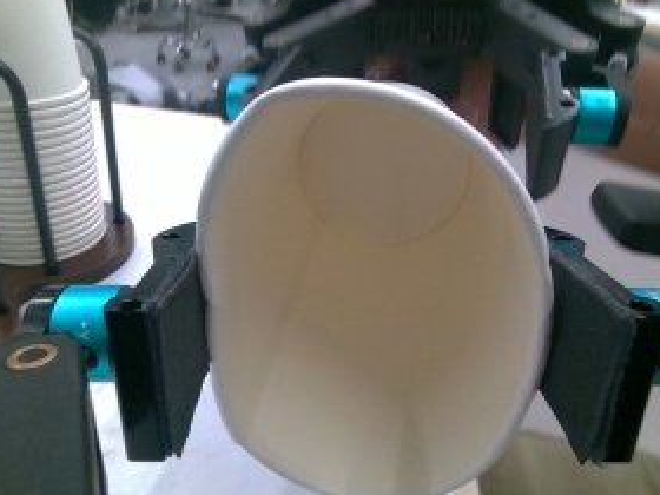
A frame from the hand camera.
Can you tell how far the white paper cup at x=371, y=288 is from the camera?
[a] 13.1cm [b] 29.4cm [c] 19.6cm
a
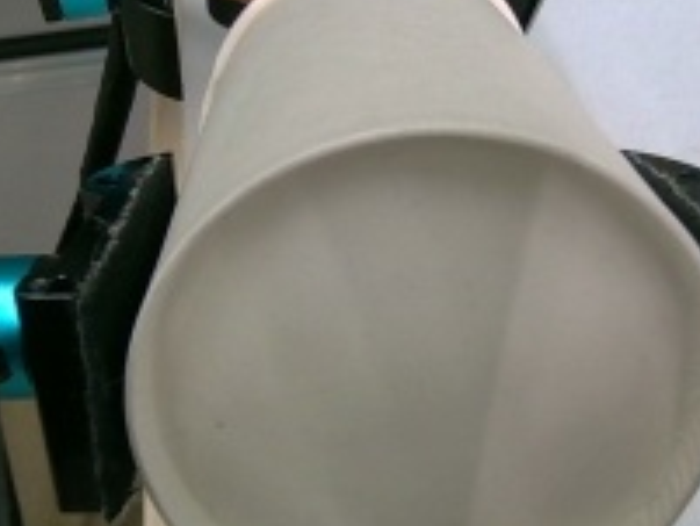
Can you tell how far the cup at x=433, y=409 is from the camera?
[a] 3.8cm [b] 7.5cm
b
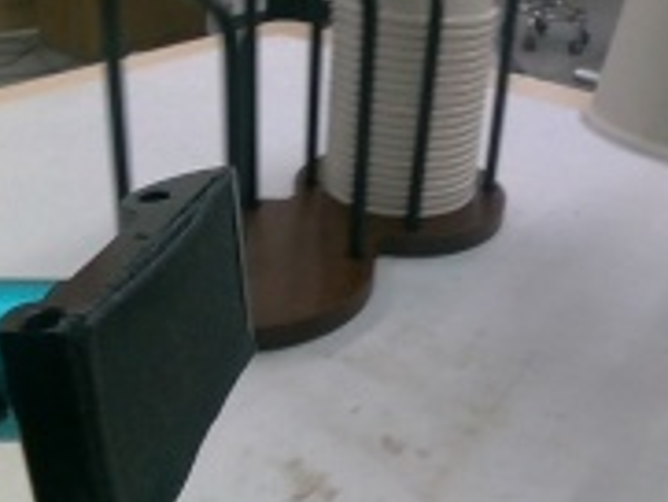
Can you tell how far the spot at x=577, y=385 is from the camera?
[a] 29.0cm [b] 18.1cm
a
